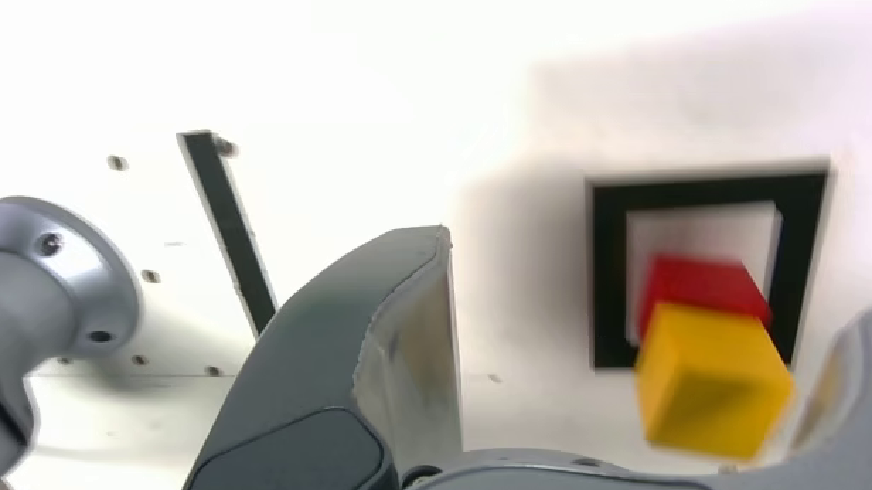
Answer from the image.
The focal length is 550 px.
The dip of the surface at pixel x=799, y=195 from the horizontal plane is 0°.
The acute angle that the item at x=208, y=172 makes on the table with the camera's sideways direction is 79°.
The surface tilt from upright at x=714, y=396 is 87°.
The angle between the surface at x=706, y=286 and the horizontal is 89°.
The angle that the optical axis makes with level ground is 61°.
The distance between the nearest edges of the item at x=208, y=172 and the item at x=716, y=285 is 19.2 centimeters.
